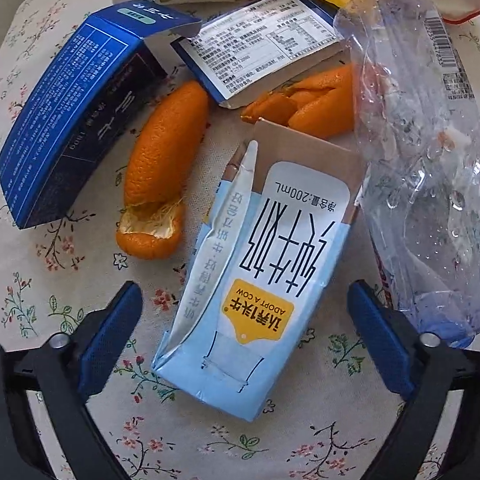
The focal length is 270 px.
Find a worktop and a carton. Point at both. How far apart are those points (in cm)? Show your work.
Worktop: at (203, 444), depth ≈ 11.7 cm
Carton: at (261, 276), depth ≈ 10.6 cm
Gap across the image ≈ 11.7 cm
Depth gap = 11.7 - 10.6 = 1.1 cm
Straight-line distance = sqrt(gap across the image^2 + depth gap^2) = sqrt(11.7^2 + 1.1^2) = 11.8 cm
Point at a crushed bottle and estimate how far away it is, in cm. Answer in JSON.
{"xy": [424, 170], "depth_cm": 9.1}
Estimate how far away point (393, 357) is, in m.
0.067
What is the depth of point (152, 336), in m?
0.129
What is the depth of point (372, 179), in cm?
9.8
